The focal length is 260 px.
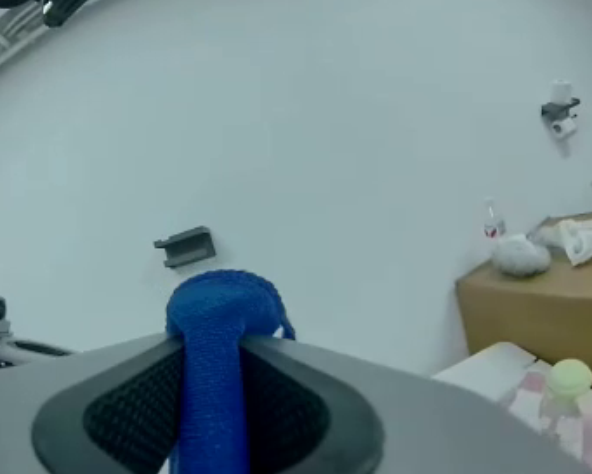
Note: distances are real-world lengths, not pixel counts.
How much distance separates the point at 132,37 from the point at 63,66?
0.434m

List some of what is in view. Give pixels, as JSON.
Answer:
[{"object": "toilet brush", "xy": [568, 396]}]

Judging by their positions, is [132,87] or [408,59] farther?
[408,59]

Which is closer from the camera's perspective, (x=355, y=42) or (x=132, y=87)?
(x=132, y=87)

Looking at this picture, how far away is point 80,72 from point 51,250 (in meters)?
0.899

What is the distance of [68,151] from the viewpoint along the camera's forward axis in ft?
2.672

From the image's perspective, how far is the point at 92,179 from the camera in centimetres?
82.3

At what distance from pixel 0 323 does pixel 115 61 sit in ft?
4.230

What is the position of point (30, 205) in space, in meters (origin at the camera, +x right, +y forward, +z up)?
(-1.177, 0.783, 0.114)

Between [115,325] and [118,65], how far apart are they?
1154 millimetres

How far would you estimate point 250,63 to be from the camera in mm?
908

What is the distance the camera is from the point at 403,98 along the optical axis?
95.5 cm

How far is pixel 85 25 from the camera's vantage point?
0.835 meters

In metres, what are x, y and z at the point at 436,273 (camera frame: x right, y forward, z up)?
(0.491, 0.919, -0.130)

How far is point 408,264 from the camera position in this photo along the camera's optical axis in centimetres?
91.1

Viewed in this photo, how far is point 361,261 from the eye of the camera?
0.897 m

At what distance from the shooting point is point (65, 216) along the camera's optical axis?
803 millimetres
